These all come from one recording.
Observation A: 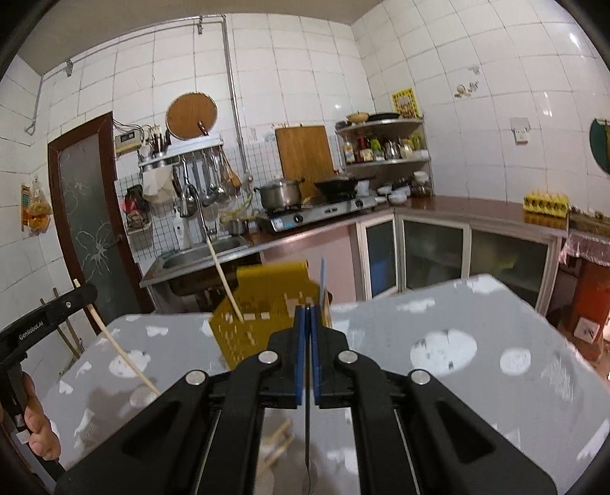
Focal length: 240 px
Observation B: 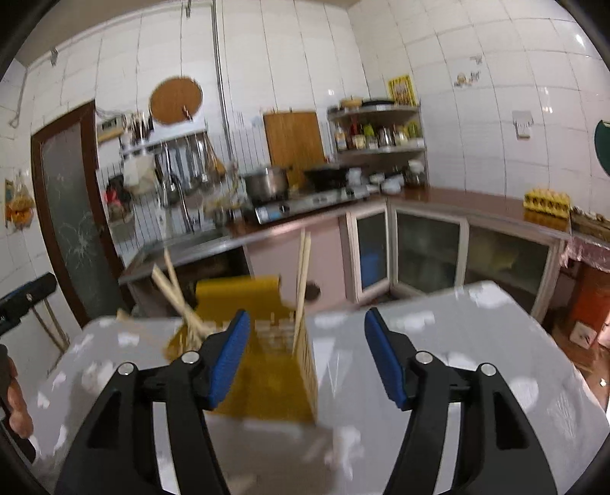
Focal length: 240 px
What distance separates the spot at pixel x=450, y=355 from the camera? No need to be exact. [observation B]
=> 1 ft
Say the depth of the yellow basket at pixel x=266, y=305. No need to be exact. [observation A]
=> 1 ft
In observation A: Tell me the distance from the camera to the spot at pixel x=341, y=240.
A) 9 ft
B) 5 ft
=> B
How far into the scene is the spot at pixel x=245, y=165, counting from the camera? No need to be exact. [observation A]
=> 5 ft
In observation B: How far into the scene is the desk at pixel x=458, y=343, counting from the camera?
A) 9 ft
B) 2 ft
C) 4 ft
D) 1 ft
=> D
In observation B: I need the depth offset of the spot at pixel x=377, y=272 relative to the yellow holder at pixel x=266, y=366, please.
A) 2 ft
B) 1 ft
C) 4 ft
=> C
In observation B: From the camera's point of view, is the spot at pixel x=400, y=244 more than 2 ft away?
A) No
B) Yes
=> B
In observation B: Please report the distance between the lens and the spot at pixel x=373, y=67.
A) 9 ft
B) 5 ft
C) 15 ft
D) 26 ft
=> B
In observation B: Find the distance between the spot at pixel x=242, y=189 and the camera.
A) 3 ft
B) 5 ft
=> B
